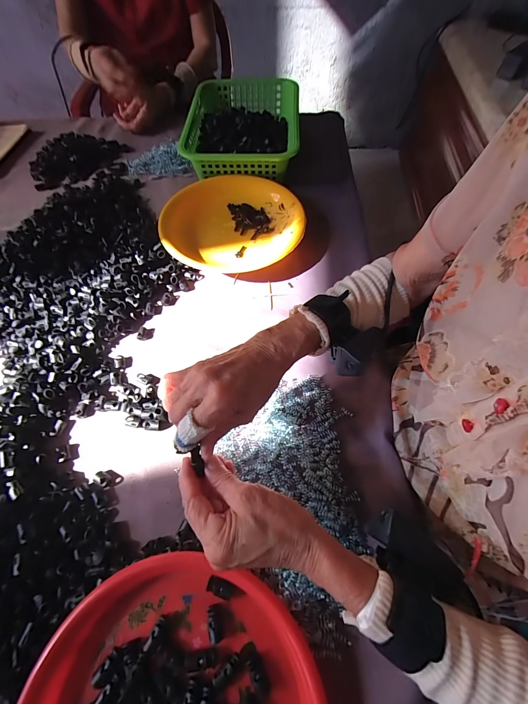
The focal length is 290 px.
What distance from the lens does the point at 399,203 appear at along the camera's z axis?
54.82 inches

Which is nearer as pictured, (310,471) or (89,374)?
(310,471)

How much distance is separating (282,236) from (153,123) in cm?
47.9

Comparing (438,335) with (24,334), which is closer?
(438,335)

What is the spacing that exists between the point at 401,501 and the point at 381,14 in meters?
1.713

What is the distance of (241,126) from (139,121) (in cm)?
27.1

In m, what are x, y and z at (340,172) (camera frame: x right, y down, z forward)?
(0.153, -0.361, 0.583)

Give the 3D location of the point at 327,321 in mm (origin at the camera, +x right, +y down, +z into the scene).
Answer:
(67, -32, 308)

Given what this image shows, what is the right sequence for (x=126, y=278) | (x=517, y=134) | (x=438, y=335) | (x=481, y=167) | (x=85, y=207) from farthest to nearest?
(x=85, y=207) → (x=126, y=278) → (x=438, y=335) → (x=481, y=167) → (x=517, y=134)

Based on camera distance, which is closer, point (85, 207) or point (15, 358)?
point (15, 358)

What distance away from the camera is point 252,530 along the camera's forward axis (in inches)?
8.47

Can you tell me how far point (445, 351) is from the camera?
26.7 cm

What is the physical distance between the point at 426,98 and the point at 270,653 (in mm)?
1768

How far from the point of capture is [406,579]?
8.64 inches

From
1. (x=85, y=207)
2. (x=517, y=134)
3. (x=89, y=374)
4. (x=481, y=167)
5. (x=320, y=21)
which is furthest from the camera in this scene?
(x=320, y=21)

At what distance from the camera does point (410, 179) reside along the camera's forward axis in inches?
55.76

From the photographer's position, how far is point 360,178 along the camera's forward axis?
56.75 inches

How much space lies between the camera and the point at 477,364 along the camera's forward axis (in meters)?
0.223

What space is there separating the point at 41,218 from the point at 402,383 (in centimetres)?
62.1

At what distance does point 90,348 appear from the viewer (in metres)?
0.415

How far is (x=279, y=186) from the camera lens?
54.4 centimetres

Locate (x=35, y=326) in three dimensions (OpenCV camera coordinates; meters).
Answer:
(-0.347, -0.039, 0.441)

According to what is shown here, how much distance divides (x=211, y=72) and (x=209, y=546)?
1.157 m
